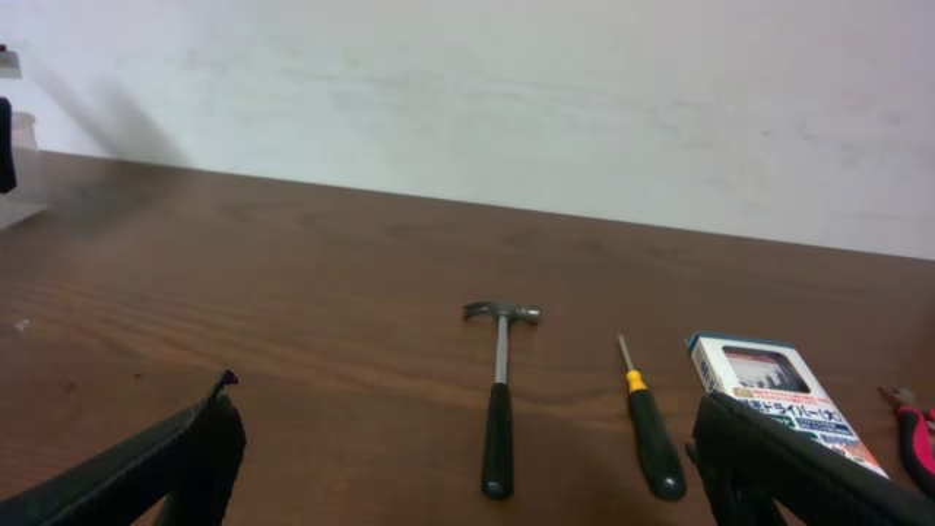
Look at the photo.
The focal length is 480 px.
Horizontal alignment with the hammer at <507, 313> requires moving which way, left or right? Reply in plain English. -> Right, judging by the image.
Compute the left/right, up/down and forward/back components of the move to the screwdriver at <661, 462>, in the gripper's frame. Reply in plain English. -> Shift 11.7cm to the right, 15.5cm down and 13.5cm forward.
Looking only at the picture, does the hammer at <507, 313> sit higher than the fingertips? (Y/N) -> Y.
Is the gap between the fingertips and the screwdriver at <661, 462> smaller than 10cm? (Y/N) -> N
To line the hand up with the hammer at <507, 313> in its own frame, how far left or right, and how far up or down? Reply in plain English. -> The alignment correction needed for the hammer at <507, 313> in the tool frame is 3.6cm to the right and 14.0cm down.
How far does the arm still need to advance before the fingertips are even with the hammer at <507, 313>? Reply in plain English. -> Around 28.2cm to go.
